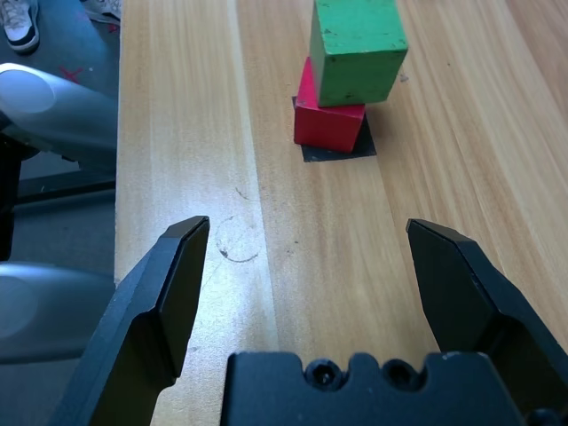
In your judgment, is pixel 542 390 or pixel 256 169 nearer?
pixel 542 390

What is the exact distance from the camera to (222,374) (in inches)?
7.42

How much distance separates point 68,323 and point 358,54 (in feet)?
1.168

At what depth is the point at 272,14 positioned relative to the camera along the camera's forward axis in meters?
0.285

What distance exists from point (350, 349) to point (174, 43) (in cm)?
25.5

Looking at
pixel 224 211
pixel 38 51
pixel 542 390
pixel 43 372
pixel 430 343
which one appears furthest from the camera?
pixel 38 51

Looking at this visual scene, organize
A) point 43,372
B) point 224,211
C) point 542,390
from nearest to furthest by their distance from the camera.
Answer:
point 542,390 < point 224,211 < point 43,372

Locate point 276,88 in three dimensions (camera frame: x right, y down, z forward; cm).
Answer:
(-0.2, -9.3, 25.9)

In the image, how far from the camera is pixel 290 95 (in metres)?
0.256

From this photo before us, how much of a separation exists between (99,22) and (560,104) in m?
1.535

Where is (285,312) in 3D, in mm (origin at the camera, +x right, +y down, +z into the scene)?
(4, 57, 200)

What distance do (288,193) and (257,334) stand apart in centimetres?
8.9

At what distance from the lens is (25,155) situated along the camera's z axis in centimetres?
42.5

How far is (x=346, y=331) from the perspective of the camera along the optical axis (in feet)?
0.642

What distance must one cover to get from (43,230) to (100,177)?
25.3 centimetres

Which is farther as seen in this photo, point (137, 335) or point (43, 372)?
point (43, 372)

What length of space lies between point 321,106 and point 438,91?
0.109m

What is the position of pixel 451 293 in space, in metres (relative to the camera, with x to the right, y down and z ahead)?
(0.048, 0.023, 0.097)

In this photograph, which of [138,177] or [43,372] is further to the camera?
[43,372]

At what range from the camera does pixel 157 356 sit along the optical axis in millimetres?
85

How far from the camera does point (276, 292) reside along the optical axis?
20.4cm

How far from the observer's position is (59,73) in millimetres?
1233

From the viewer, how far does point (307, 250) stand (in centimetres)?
21.3
